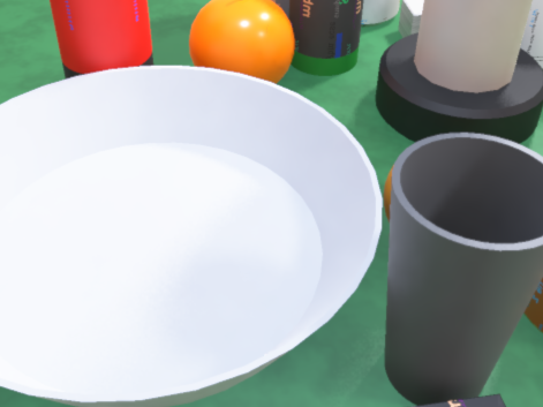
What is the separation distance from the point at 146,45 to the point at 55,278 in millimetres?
170

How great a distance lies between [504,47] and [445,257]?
0.227 m

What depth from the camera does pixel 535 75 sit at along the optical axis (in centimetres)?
45.7

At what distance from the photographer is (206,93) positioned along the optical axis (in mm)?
441

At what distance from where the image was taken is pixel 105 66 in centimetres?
43.8

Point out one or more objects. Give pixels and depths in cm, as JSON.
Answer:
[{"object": "pan", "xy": [123, 238], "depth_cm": 38.5}]

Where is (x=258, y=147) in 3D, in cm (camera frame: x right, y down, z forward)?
(-0.8, -3.5, 43.4)

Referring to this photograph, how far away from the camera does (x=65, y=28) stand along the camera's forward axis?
425 mm

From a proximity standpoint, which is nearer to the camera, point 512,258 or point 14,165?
point 512,258

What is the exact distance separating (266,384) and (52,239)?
5.74 inches

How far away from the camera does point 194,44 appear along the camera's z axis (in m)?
0.467

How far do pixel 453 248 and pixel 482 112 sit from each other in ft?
0.696

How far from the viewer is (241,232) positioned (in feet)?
1.280

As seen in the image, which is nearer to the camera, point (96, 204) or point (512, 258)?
point (512, 258)

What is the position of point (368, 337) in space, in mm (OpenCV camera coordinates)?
(47, 64, 344)

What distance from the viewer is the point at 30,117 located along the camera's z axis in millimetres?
417

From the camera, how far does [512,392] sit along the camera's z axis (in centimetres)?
32.3
